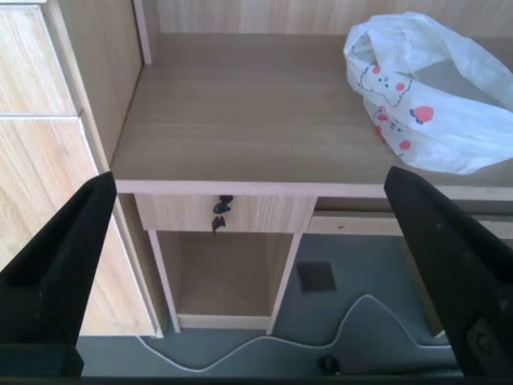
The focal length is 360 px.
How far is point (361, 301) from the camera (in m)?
1.141
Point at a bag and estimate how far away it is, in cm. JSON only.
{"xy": [442, 93], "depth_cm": 49.4}
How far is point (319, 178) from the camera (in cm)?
52.8
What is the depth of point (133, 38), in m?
0.659
